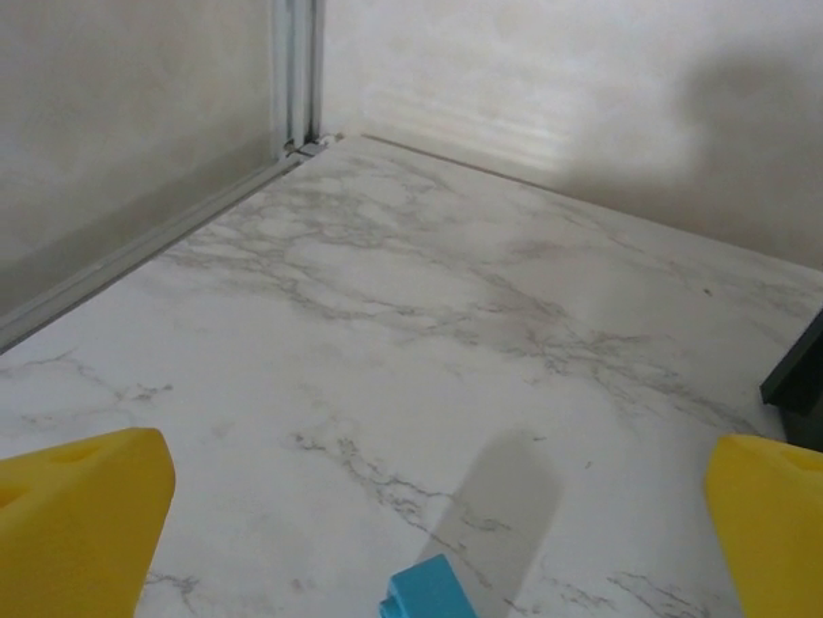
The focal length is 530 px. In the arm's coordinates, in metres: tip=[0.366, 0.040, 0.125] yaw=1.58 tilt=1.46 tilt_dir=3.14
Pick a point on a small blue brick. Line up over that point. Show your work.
Small blue brick: pixel (432, 598)
Going straight down, the gripper lands: below the image
Gap right in the image ≈ 0.011 m
Gap up in the image ≈ 0.015 m
Image right, in the arm's axes = (cos(yaw), sin(yaw)) = (cos(1.58), sin(1.58)) = (-0.009, 1.000)
Image up, in the arm's axes = (-sin(yaw), cos(yaw)) = (-1.000, -0.009)
Move = gap right × image right + gap up × image up = 0.011 × (-0.009, 1.000) + 0.015 × (-1.000, -0.009) = (-0.015, 0.011) m
Target = tip + move = (0.366, 0.040) + (-0.015, 0.011) = (0.351, 0.051) m
Length of the move = √((-0.015)² + 0.011²) = 0.019 m
Lined up already (within 0.02 m)? 0.019 < 0.02, so yes
